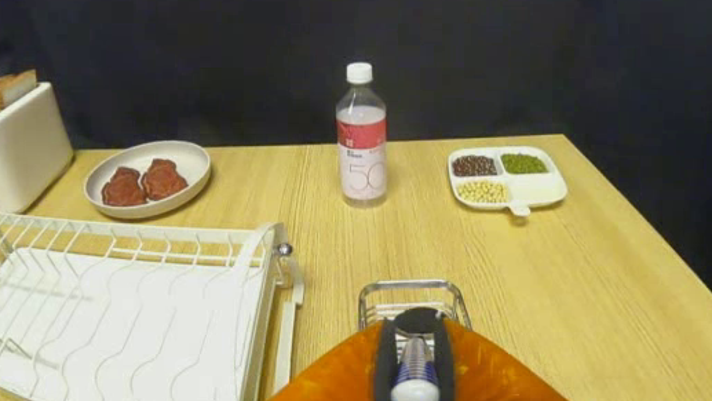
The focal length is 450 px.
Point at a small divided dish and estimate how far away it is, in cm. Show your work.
Location: (504, 189)
Opposite edges: (449, 181), (563, 181)
Size in pixels = 563 - 449 = 114 px
Real size ~ 15.2 cm
Depth = focal length * real size / size in pixels = 450 * 15.2 / 114 = 60.0 cm
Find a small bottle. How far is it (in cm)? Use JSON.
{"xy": [358, 110], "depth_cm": 49.0}
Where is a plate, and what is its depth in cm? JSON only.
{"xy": [186, 155], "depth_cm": 61.5}
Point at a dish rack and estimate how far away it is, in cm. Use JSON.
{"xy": [101, 317], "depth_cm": 32.5}
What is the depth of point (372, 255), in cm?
45.6
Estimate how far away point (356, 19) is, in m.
0.685
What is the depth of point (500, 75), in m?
0.745
